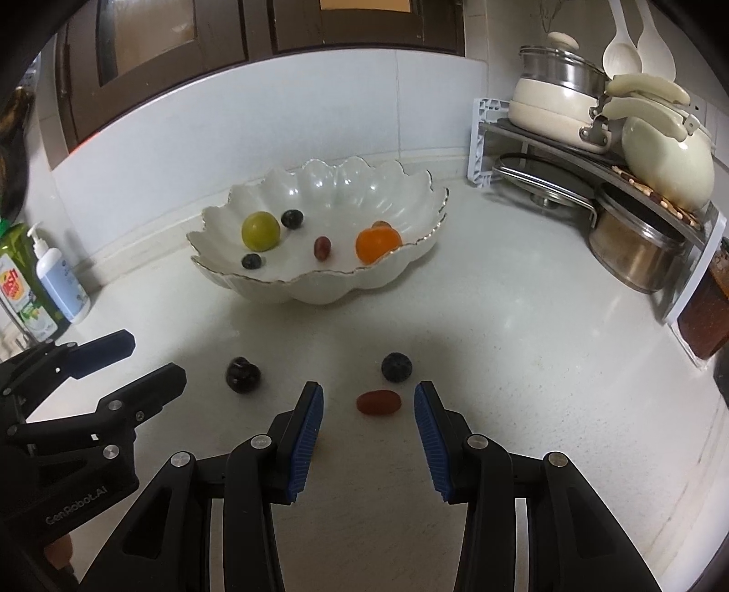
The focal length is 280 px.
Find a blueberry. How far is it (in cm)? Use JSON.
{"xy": [397, 365], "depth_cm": 19.7}
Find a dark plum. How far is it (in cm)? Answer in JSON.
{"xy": [243, 374], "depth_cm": 18.8}
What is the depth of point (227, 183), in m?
0.35
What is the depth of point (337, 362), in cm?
21.7
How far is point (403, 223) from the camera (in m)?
0.31
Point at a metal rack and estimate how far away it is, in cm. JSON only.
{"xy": [577, 160], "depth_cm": 23.8}
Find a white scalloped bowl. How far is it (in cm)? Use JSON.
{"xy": [319, 287], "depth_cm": 19.9}
